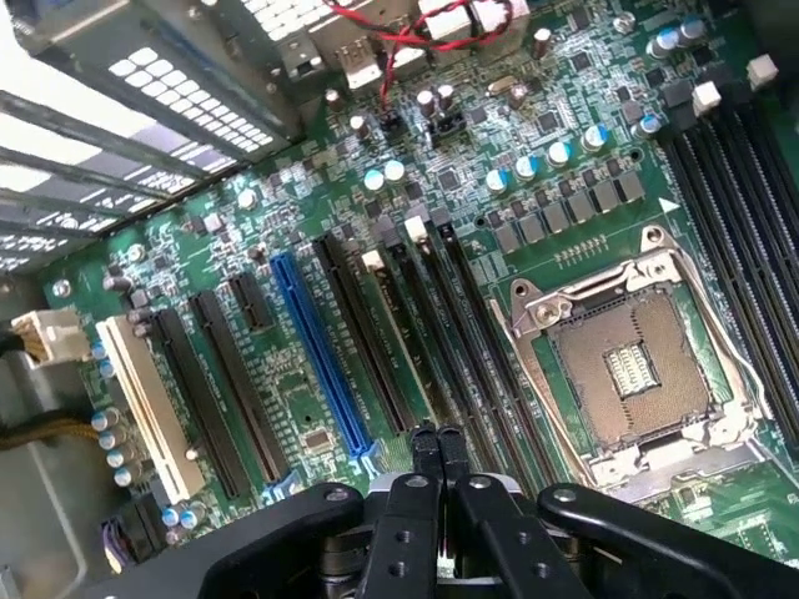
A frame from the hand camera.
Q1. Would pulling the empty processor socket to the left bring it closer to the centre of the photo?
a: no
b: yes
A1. b: yes

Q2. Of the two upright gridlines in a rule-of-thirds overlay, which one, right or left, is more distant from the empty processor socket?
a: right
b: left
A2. b: left

